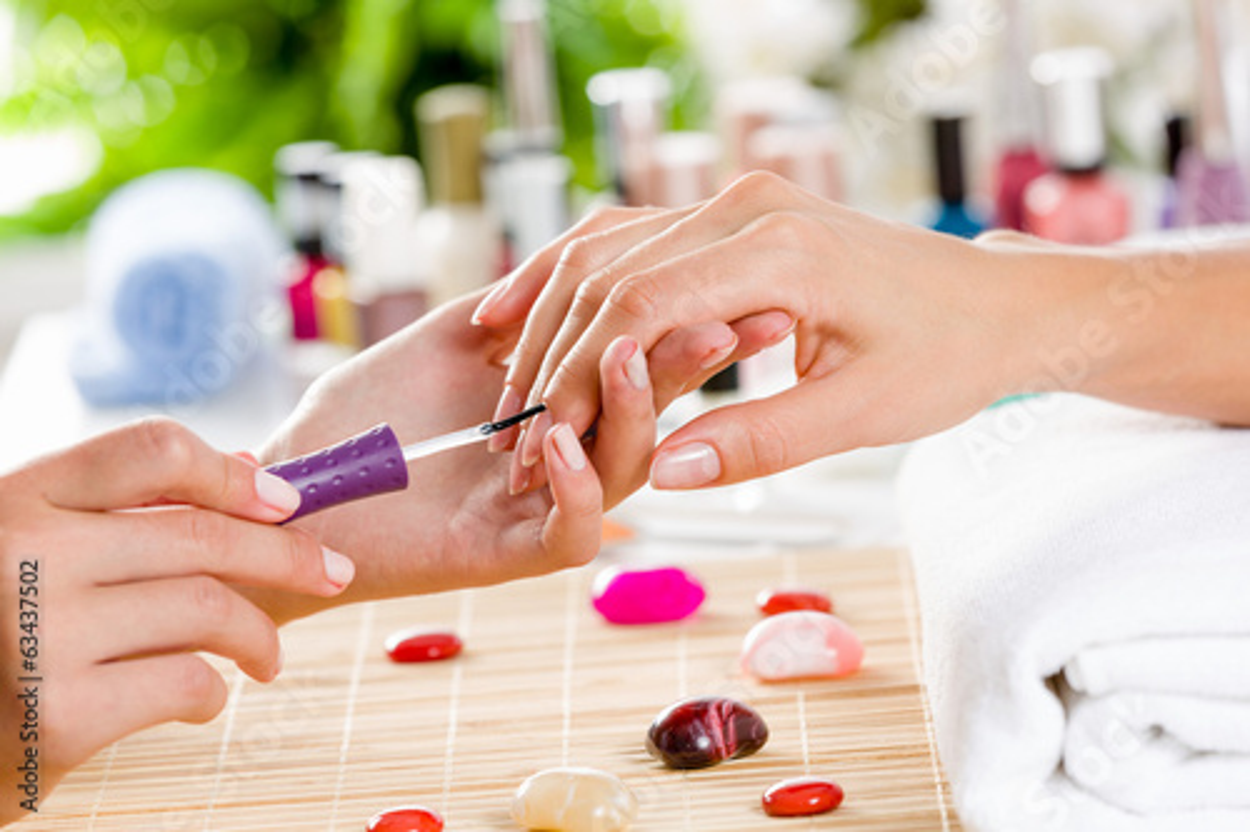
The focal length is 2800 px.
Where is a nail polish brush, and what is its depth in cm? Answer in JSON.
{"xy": [373, 463], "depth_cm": 65.7}
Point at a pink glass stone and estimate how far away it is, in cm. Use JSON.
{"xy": [801, 648], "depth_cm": 73.3}
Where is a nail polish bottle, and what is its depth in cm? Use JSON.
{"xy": [456, 193], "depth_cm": 109.7}
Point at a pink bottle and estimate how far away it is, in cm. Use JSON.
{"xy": [1076, 156], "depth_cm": 103.6}
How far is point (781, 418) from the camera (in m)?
0.673
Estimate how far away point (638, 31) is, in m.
1.351
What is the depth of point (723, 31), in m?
1.147
